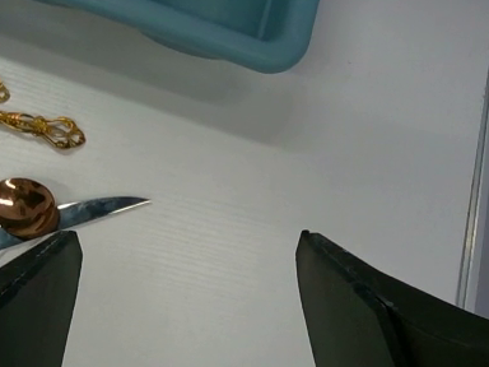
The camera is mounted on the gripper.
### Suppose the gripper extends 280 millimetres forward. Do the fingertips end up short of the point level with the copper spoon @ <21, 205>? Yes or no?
no

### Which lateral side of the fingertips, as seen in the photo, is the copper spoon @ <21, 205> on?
left

